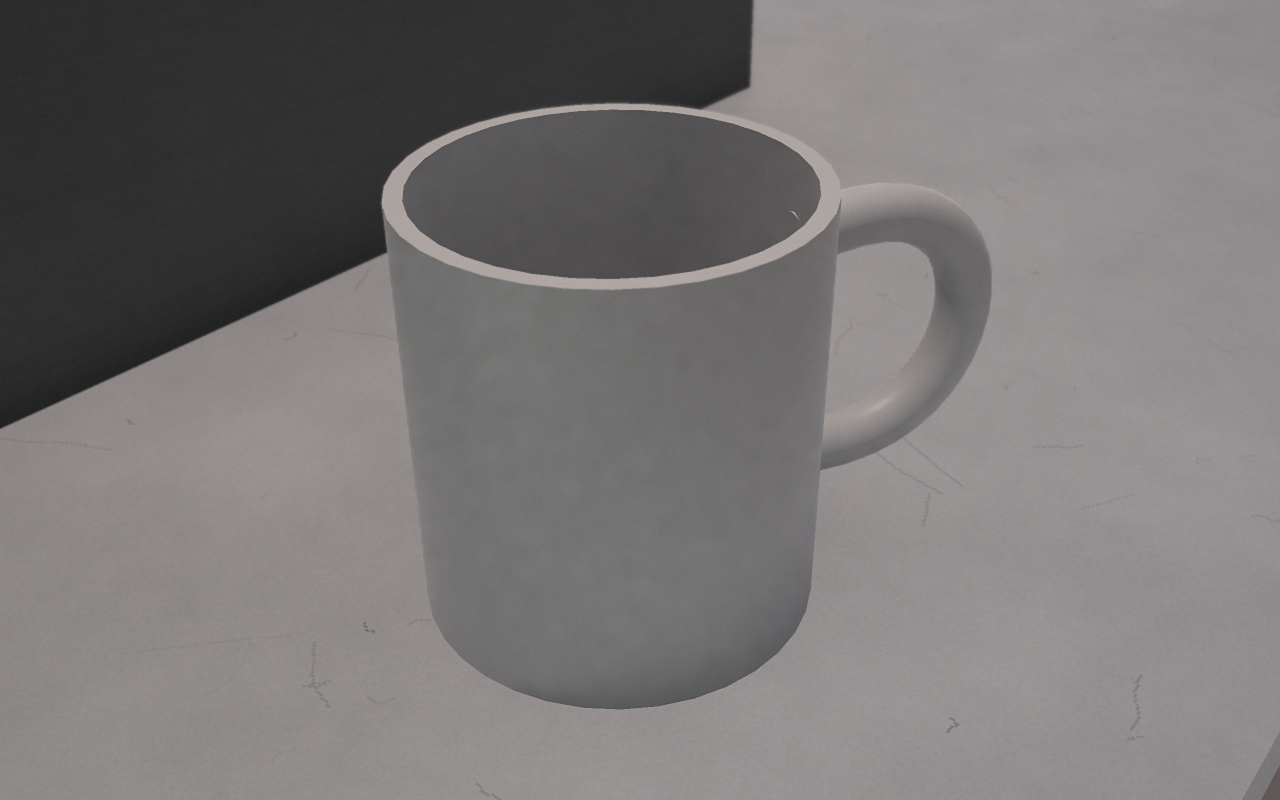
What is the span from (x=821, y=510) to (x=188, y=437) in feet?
0.431

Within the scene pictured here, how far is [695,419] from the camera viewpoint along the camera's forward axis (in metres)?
0.189

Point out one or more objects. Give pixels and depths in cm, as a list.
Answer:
- mug [645, 398]: 18.5 cm

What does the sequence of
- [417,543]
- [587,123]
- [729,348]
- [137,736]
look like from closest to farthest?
[729,348] < [137,736] < [587,123] < [417,543]

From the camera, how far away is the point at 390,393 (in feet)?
0.974

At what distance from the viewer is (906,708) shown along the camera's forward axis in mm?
216

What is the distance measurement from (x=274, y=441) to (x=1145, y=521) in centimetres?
17.4

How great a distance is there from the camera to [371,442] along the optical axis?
281 millimetres

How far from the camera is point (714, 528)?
20.1 cm

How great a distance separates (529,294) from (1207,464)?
161 mm

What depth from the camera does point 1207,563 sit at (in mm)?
246

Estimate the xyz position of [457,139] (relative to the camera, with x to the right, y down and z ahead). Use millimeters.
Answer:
(-30, -42, 220)

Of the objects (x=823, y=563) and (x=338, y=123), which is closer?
(x=823, y=563)

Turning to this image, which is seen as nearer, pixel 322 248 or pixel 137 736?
pixel 137 736

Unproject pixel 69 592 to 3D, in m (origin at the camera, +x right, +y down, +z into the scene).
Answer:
(-0.101, 0.034, 0.241)

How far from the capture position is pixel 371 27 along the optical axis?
0.326m

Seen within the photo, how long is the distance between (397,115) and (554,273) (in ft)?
0.385

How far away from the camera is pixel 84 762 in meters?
0.208
